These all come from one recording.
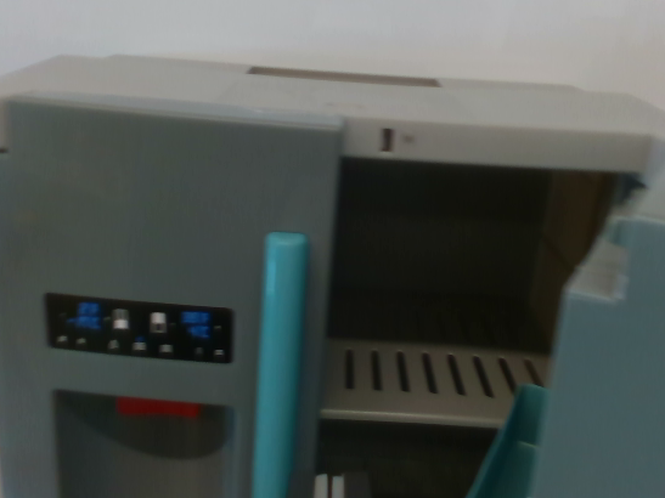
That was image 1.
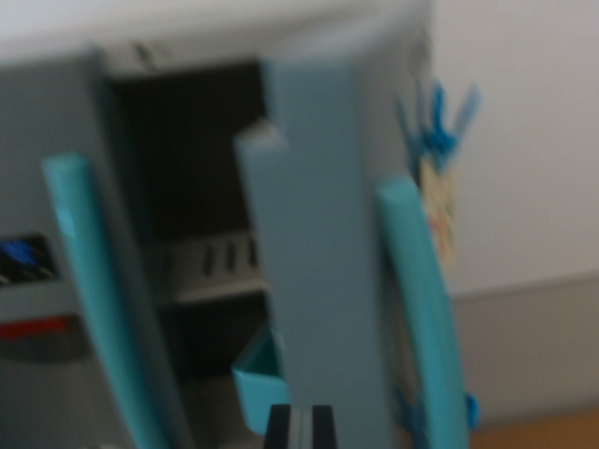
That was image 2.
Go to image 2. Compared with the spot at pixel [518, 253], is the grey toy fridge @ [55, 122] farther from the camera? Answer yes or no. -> no
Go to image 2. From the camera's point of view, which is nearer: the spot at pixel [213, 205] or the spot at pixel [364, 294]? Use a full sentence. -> Looking at the spot at pixel [213, 205] and the spot at pixel [364, 294], what sits nearer the lens is the spot at pixel [364, 294].
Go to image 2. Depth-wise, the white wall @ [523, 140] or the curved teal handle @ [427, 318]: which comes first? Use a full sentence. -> Comparing the white wall @ [523, 140] and the curved teal handle @ [427, 318], the smaller distance from the camera belongs to the curved teal handle.
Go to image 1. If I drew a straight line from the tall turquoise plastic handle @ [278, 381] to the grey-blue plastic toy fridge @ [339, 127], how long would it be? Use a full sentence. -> Between the tall turquoise plastic handle @ [278, 381] and the grey-blue plastic toy fridge @ [339, 127], the distance is 4.5 inches.
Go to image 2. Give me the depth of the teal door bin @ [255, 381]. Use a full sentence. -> The distance between the lens and the teal door bin @ [255, 381] is 9.9 inches.
